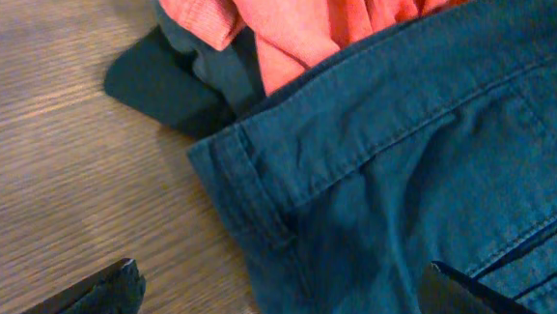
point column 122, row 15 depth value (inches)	7.3
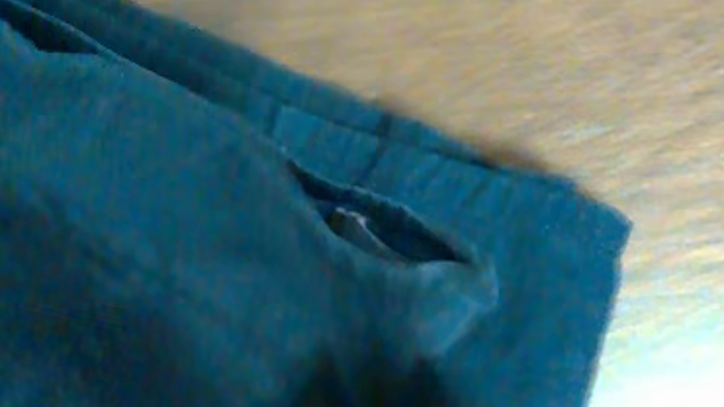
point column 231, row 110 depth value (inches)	7.5
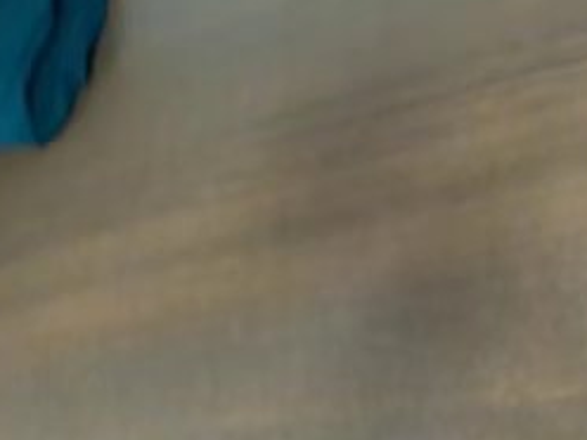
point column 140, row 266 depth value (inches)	22.7
